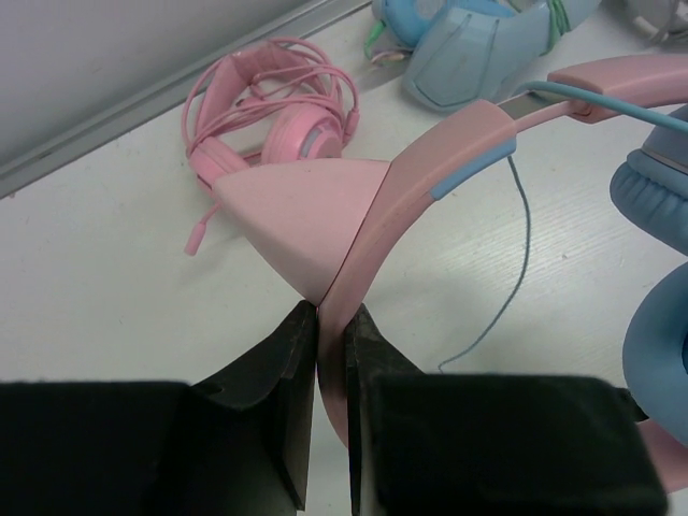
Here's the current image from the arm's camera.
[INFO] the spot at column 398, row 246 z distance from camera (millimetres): 449
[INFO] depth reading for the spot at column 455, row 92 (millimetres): 414
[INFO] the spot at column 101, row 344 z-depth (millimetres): 478
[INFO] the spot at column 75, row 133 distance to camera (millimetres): 544
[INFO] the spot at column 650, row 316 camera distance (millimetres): 170
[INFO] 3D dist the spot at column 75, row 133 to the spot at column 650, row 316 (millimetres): 638
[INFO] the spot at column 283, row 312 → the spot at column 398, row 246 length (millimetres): 142
